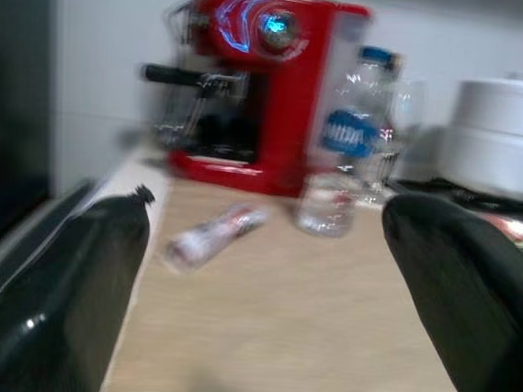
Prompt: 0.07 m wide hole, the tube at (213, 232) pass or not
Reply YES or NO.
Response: YES

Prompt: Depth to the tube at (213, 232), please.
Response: Approx. 0.346 m

